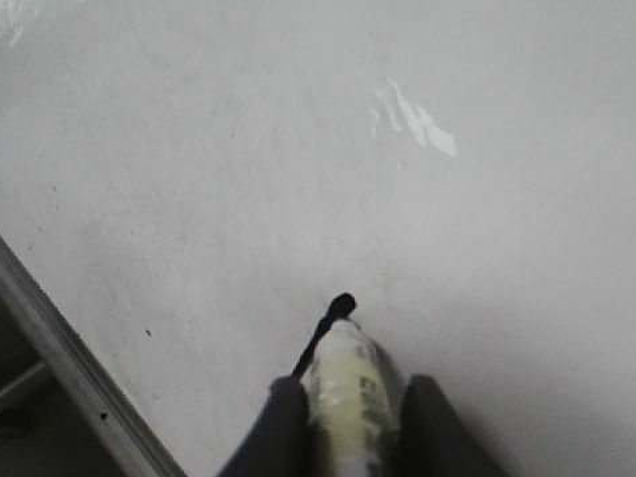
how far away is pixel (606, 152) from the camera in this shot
137 mm

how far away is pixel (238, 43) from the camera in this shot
210 mm

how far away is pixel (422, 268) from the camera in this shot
168 mm

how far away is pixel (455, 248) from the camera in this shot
162 mm

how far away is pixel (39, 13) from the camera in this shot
287 mm

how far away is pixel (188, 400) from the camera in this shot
229 mm

